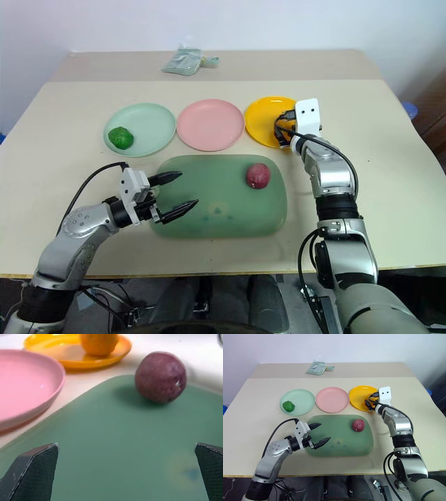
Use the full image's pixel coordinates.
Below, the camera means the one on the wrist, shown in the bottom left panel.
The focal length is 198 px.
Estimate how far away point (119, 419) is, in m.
0.22
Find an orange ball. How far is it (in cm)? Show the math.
Position in the image: (99, 335)
Edges: (80, 337), (117, 337)
Size in pixels = 117 − 80 = 37 px
Physical size ≈ 6.7 cm
Distance from the camera = focal length × physical size / size in pixels = 198 × 6.7 / 37 = 35.9 cm
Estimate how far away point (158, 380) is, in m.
0.22
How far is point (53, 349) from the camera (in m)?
0.39
